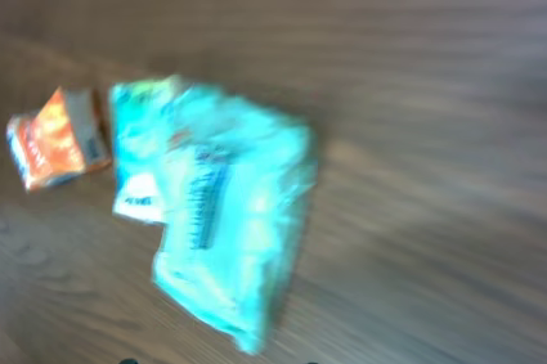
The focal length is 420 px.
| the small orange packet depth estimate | 26.0 cm |
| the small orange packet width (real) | 4.7 cm |
